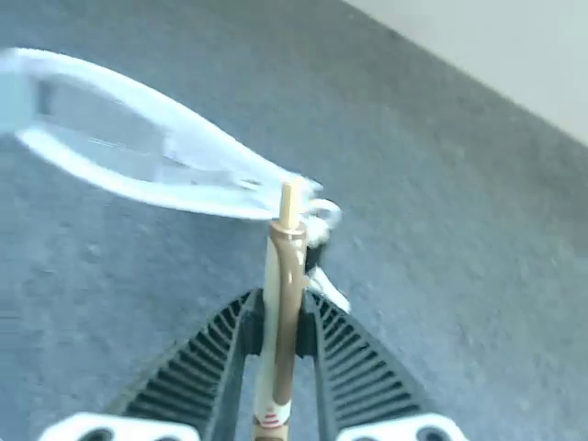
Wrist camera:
Prompt: Identify whichever of the tan pen at (286, 243) and pixel (57, 208) lies farther from the camera.
Response: Pixel (57, 208)

Prompt: Identify whichever of pixel (288, 125) and pixel (204, 240) lies farther from the camera.
Response: Pixel (288, 125)

Prompt: Identify whichever of pixel (349, 258) and pixel (262, 423) lies farther from the camera.
Response: Pixel (349, 258)

Prompt: is pixel (95, 240) further away than 80 centimetres from cam
Reply YES or NO.
Response: NO

